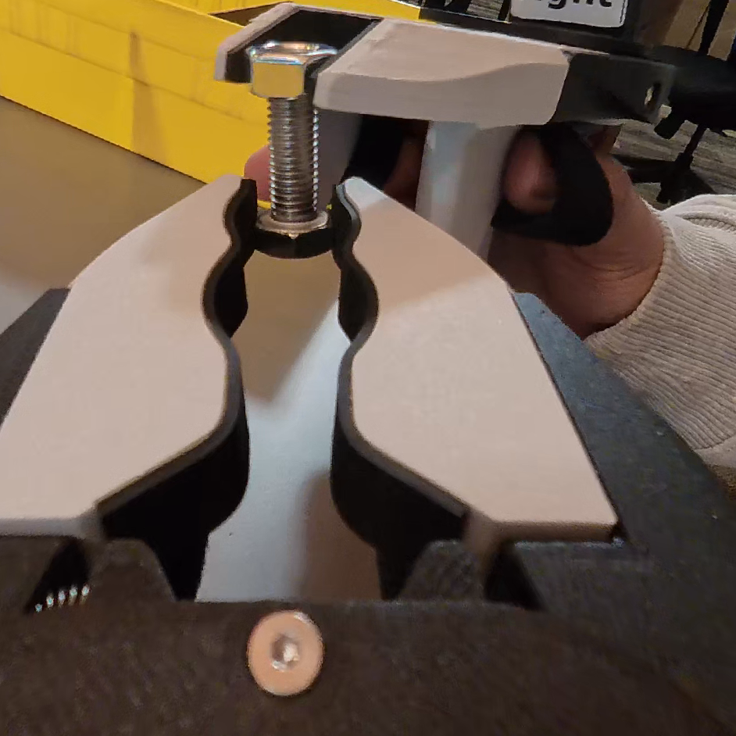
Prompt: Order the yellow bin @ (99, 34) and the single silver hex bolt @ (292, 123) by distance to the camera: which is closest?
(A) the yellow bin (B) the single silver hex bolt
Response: B

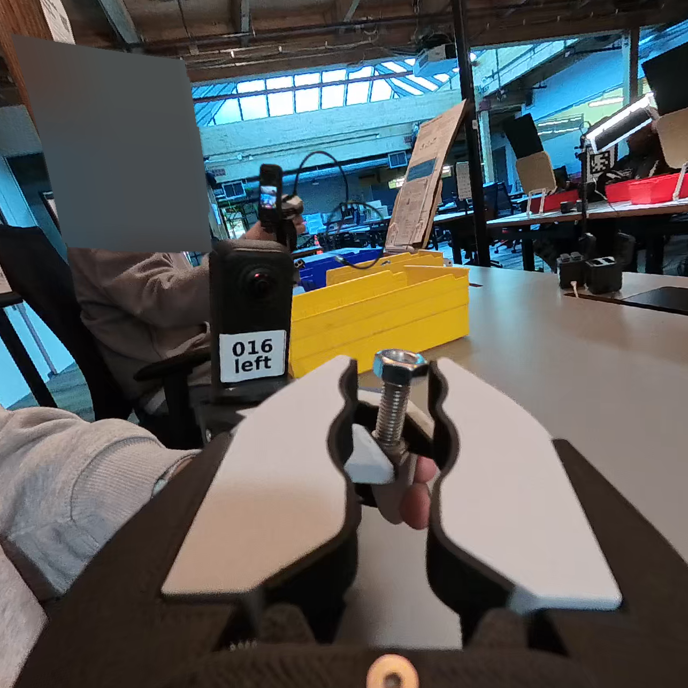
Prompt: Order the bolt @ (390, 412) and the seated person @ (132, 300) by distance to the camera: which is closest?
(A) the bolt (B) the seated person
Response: A

